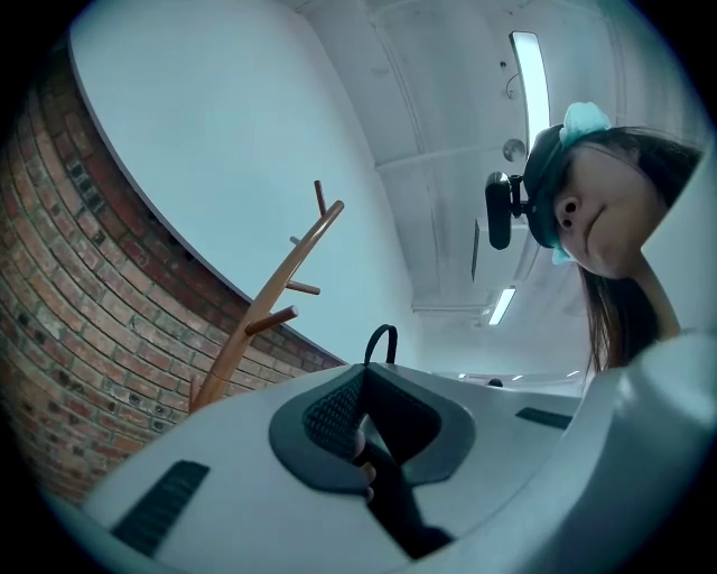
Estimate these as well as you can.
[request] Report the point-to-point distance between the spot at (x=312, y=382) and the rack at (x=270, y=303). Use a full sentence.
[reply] The Euclidean distance from the spot at (x=312, y=382) to the rack at (x=270, y=303) measures 0.24m.
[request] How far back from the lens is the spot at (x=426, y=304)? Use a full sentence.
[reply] The camera sees the spot at (x=426, y=304) at a depth of 2.84m.
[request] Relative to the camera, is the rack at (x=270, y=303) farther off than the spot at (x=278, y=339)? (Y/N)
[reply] N
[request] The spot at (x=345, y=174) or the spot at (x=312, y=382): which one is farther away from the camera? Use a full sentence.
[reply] For the spot at (x=345, y=174) versus the spot at (x=312, y=382), the deeper object is the spot at (x=345, y=174).
